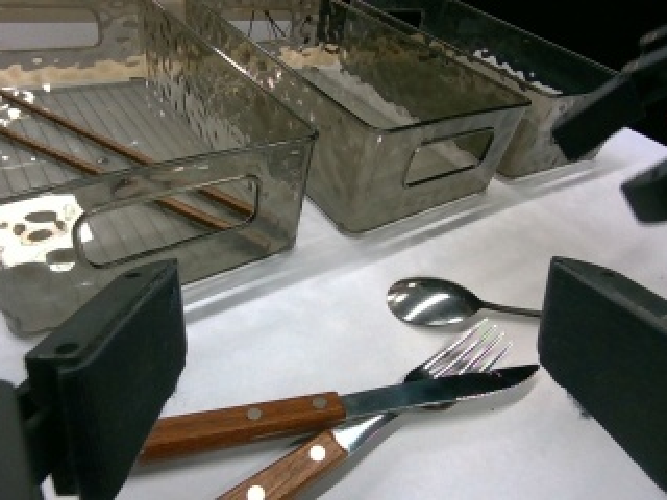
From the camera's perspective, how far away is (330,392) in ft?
0.621

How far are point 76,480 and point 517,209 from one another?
35.2 centimetres

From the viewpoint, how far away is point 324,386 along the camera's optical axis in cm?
20.6

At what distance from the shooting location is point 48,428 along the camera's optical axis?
0.197ft

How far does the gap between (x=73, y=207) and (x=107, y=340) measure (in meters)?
0.126

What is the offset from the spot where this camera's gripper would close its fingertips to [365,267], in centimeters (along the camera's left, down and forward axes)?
(-1.1, 0.4, 16.0)

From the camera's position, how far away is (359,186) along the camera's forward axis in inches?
10.51

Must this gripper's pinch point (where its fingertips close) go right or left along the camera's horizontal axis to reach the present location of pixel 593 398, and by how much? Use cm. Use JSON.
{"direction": "right", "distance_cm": 3.6}

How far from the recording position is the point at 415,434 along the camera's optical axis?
196 millimetres

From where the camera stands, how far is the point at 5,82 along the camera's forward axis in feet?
1.135

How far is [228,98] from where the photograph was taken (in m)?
0.288

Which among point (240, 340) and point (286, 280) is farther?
point (286, 280)

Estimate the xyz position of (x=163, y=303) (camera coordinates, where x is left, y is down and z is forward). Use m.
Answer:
(0.031, 0.010, 0.083)

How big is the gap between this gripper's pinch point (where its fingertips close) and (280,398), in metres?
0.094

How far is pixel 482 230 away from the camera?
32.7 cm

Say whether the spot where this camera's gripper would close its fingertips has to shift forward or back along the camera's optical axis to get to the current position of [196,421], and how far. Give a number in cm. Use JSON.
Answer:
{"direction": "forward", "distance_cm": 5.8}

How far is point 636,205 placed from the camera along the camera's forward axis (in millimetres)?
175

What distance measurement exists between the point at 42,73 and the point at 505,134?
0.365m

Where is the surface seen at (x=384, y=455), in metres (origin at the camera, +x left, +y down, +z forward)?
(-0.021, 0.085, 0.187)

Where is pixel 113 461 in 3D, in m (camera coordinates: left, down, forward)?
(0.033, 0.032, 0.067)

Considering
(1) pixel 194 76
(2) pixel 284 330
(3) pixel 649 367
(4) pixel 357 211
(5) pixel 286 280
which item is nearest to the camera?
(3) pixel 649 367

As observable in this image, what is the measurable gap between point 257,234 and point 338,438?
11.3 centimetres

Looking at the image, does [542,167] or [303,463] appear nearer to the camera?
[303,463]

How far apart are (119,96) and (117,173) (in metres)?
0.245

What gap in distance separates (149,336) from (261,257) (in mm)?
180

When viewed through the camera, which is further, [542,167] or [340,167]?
[542,167]

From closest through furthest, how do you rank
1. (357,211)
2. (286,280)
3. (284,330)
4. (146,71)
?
(284,330), (286,280), (357,211), (146,71)
